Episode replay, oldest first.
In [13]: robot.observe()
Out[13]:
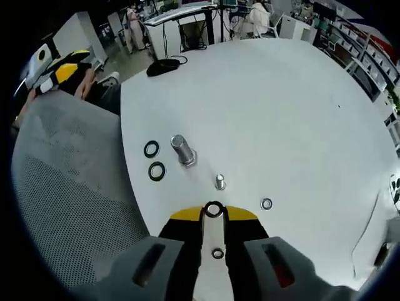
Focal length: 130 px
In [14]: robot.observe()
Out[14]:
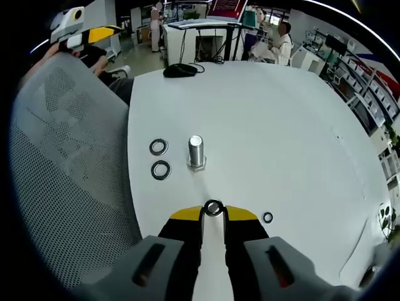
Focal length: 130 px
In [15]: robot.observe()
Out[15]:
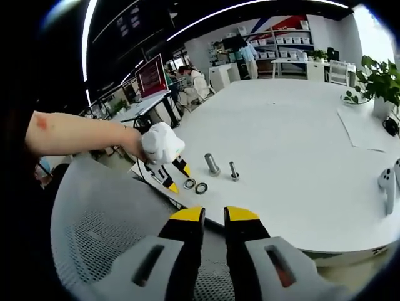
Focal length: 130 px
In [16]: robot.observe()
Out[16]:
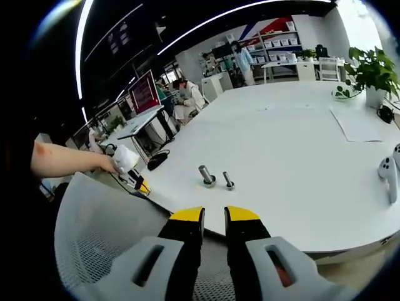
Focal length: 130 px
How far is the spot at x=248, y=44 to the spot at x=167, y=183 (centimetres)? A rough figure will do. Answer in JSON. {"estimate_cm": 581}
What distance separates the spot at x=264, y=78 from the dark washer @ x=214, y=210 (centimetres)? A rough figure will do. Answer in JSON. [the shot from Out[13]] {"estimate_cm": 34}
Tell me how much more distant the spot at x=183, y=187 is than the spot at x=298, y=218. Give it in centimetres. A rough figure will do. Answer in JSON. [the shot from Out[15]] {"estimate_cm": 17}
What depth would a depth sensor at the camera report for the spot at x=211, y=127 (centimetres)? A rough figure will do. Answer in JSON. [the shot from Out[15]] {"estimate_cm": 58}
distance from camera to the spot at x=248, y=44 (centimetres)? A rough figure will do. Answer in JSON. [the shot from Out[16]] {"estimate_cm": 394}
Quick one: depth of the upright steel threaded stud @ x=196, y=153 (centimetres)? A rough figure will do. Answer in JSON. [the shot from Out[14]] {"estimate_cm": 17}
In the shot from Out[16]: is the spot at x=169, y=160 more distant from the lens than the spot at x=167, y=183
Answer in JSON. {"estimate": true}
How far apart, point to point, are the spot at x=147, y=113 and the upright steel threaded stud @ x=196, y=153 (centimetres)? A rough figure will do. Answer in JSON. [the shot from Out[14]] {"estimate_cm": 19}
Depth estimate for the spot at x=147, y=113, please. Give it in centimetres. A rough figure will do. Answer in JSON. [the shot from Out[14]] {"estimate_cm": 28}
